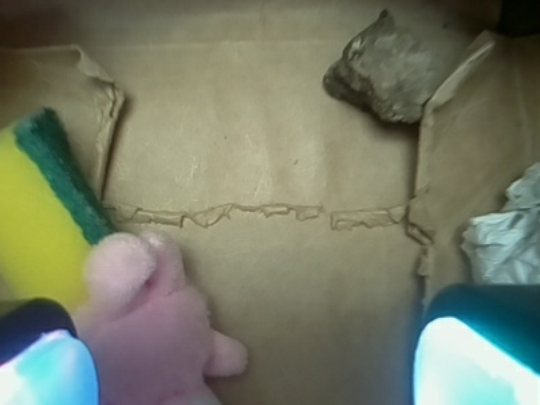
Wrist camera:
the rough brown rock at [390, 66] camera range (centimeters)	13.5
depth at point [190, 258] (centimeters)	14.8
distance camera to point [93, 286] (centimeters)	10.6
